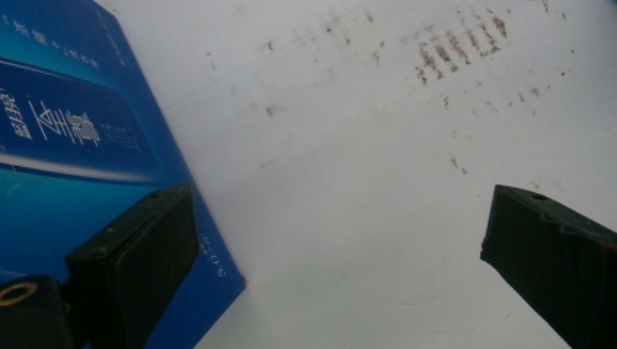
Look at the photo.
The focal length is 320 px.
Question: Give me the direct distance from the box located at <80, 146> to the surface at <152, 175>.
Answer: Close to 5.0 cm.

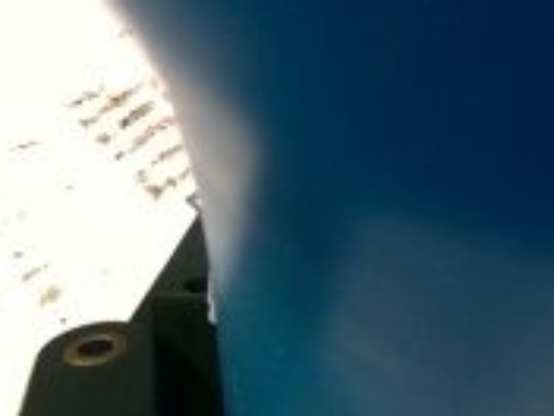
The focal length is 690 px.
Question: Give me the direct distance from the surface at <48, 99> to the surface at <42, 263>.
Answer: Close to 7.4 cm.

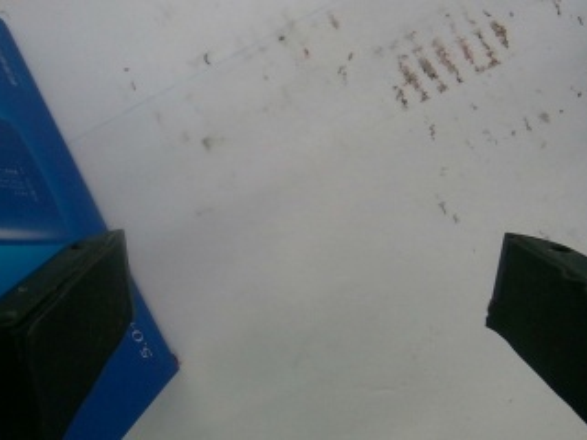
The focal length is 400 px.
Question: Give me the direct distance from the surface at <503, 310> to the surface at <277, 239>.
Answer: Close to 15.8 cm.

